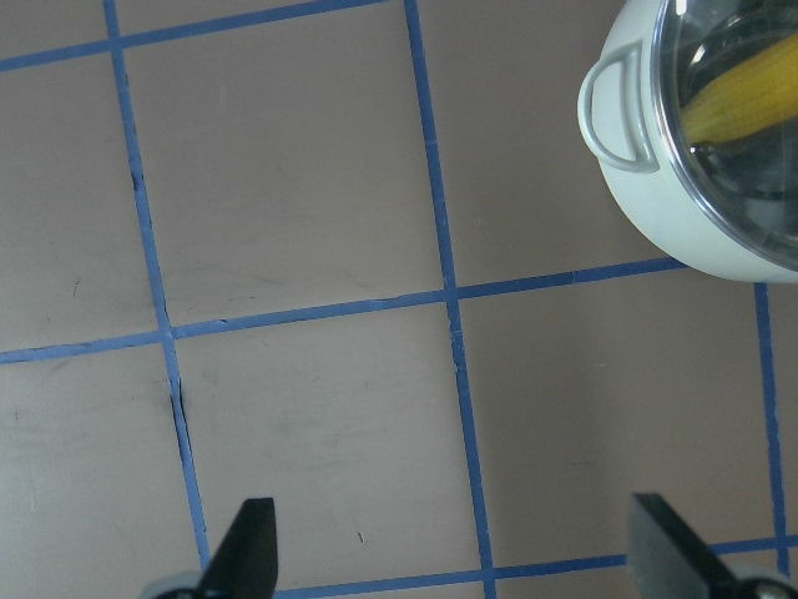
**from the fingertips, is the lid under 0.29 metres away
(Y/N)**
N

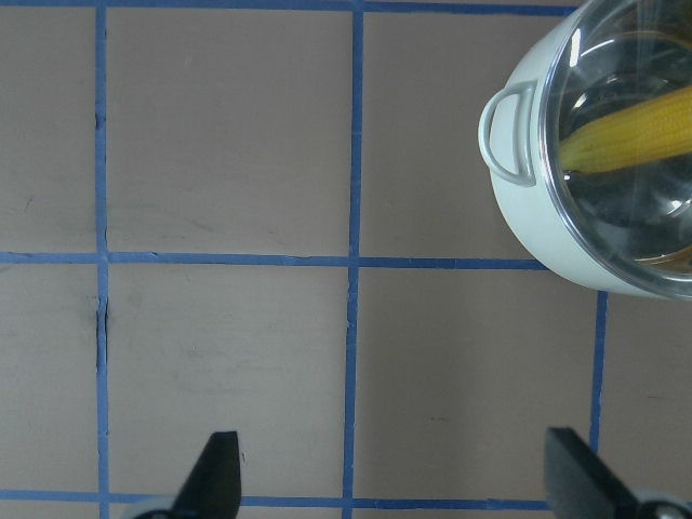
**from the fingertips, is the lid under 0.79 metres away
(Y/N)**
Y

